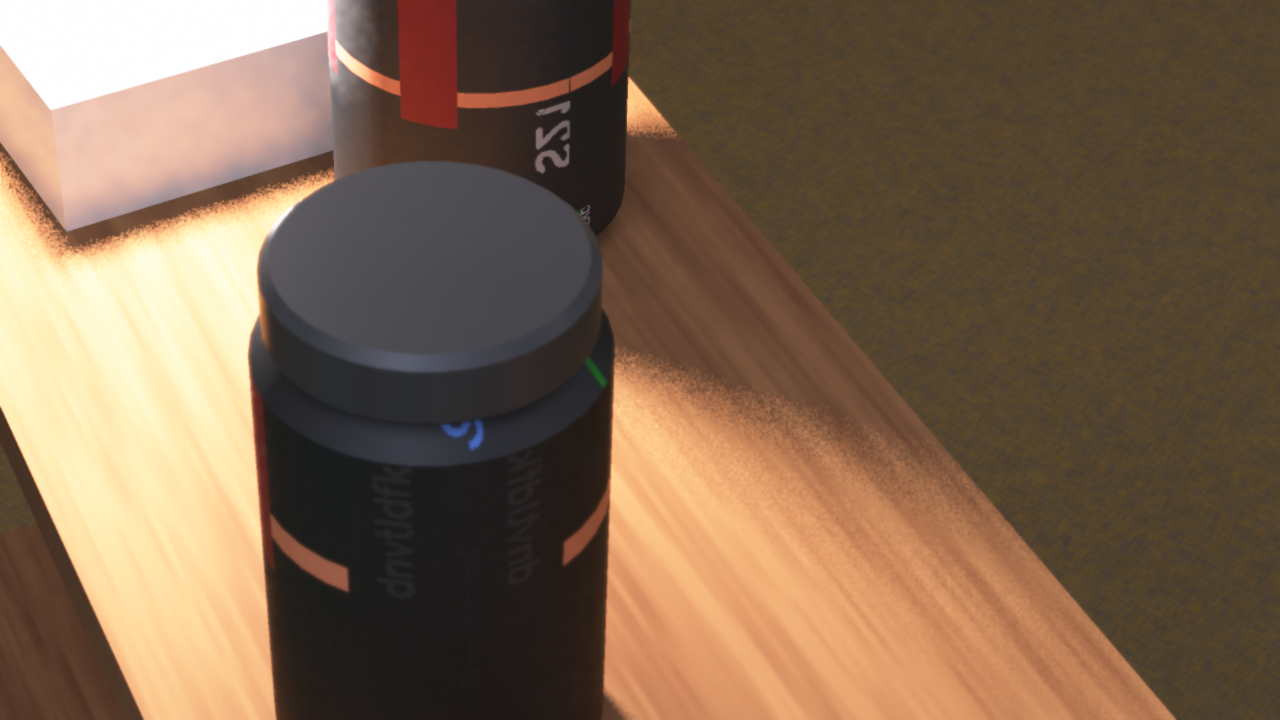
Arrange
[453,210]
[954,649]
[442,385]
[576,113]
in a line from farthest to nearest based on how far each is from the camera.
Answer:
1. [576,113]
2. [954,649]
3. [453,210]
4. [442,385]

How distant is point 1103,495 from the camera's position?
7.801 ft

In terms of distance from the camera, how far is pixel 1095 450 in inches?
95.46

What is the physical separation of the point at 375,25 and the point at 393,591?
17.8cm

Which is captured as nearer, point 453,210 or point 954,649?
point 453,210

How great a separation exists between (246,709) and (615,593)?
0.080 metres

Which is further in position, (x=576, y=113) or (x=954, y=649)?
(x=576, y=113)

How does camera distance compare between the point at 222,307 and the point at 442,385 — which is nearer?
the point at 442,385

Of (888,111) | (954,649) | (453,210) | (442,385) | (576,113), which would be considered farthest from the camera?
(888,111)

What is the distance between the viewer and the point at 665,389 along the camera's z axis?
0.610m

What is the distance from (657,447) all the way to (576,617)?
0.372 ft

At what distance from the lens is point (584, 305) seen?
1.473 feet

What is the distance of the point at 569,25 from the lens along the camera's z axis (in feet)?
1.963

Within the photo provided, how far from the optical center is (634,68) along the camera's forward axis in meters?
2.890

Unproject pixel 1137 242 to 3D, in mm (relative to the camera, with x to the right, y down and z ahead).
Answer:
(494, -117, 2673)

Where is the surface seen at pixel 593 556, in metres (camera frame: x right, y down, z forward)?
(-0.008, 0.035, 0.483)

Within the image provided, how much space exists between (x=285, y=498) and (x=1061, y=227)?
2.282 m

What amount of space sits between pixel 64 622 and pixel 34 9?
253 mm

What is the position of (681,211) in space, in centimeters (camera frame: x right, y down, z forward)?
(1.0, -3.7, 66.4)

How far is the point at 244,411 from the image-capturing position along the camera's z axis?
1.967 ft

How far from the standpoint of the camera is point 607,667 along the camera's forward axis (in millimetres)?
542

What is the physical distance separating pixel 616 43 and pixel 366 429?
0.640 ft

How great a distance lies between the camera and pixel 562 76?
606 millimetres
